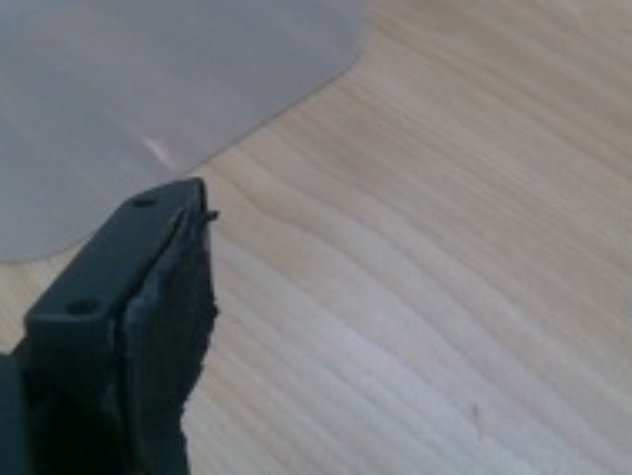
Operator: Can you tell me which is farther away, the spot at pixel (570, 306) or the spot at pixel (105, 45)?
Robot: the spot at pixel (570, 306)
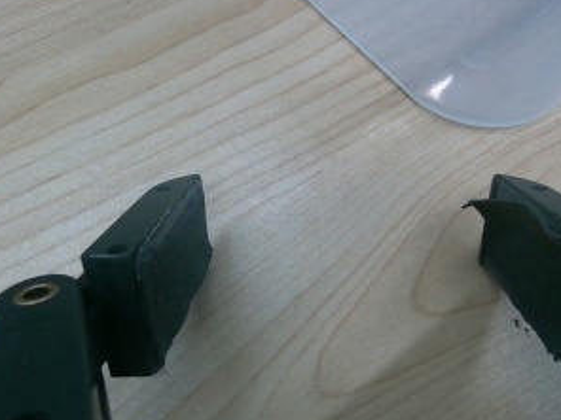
Operator: Can you tell me which is farther away, the spot at pixel (107, 328) or the spot at pixel (362, 156)?
Robot: the spot at pixel (362, 156)
